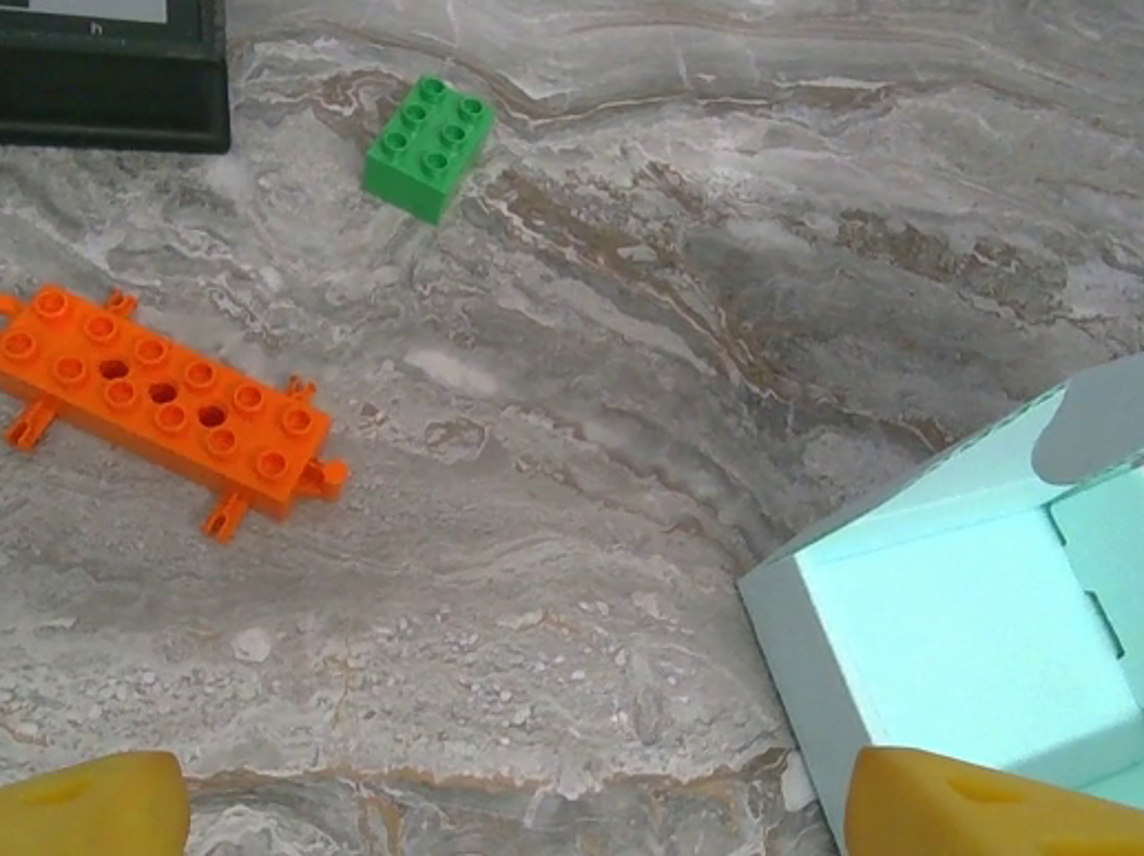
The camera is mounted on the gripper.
the green studded plastic block at (425,151) width estimate: 3.3 centimetres
the green studded plastic block at (425,151) observed depth: 31.6 centimetres
estimated depth of the orange block at (89,368): 25.5 centimetres
